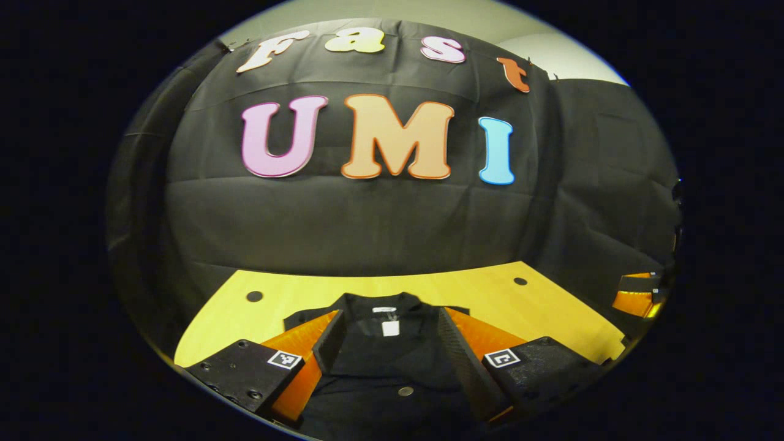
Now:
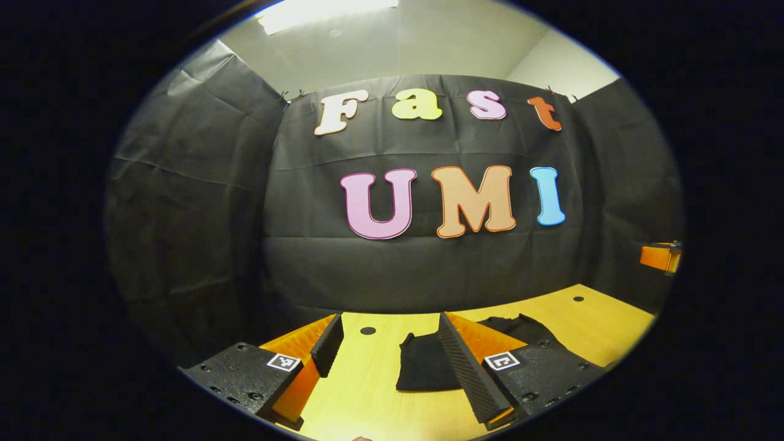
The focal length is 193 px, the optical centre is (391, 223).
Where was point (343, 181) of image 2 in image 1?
[245, 113]
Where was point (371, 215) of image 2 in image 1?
[267, 148]
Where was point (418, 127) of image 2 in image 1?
[349, 58]
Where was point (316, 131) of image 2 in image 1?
[239, 69]
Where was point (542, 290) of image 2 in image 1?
[476, 262]
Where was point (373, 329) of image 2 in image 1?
[261, 295]
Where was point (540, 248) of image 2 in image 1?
[478, 210]
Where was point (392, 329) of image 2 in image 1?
[282, 295]
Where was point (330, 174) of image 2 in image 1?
[236, 108]
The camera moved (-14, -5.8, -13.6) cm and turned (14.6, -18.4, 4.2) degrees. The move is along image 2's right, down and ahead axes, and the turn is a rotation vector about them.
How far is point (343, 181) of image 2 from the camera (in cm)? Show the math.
Match in image 1: (245, 113)
Lens distortion: too large to triangulate
Depth by eye ≈ 76.8 cm
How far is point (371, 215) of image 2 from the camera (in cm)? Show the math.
Match in image 1: (267, 148)
Lens distortion: too large to triangulate
Depth by eye ≈ 74.4 cm
